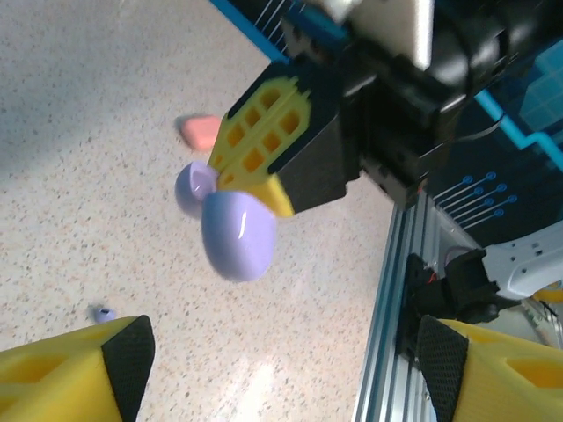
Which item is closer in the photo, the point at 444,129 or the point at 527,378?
the point at 527,378

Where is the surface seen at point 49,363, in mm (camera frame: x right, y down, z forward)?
(-48, 32, 70)

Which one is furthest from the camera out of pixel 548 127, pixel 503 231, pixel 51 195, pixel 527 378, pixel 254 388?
pixel 503 231

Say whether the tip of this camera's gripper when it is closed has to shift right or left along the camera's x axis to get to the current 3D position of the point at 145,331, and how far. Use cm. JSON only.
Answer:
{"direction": "left", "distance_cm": 3.7}

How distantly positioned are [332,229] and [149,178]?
10.81 inches

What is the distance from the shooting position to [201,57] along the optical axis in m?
0.528

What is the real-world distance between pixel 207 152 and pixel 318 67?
1.042ft

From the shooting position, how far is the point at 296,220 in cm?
48.7

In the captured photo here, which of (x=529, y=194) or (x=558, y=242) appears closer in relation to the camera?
(x=558, y=242)

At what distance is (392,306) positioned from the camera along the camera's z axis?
0.523m

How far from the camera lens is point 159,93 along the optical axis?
44.4 centimetres

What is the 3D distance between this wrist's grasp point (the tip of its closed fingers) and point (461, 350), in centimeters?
4.3

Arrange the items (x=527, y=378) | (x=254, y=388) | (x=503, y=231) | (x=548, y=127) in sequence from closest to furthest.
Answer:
(x=527, y=378) → (x=254, y=388) → (x=548, y=127) → (x=503, y=231)

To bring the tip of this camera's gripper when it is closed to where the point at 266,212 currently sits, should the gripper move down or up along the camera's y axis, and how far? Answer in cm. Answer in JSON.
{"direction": "up", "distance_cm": 3.3}

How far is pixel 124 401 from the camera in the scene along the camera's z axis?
3.10 inches

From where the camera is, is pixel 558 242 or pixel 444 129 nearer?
pixel 444 129

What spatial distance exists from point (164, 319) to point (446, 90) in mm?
297

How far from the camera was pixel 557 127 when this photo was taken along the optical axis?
60.3 cm

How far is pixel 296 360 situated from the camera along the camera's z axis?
1.258ft

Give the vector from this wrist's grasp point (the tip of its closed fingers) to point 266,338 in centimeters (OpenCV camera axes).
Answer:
(-1.7, 10.5, 28.1)

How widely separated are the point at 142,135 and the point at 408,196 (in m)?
0.334

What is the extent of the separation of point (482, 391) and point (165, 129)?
1.388 feet

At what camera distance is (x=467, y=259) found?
0.471 metres

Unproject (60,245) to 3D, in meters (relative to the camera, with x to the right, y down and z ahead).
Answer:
(-0.193, 0.031, 0.297)

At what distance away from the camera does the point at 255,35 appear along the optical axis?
667 mm

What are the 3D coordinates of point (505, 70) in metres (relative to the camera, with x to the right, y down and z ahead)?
(0.113, -0.070, 0.171)

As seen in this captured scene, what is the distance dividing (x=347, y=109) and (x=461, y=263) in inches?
16.41
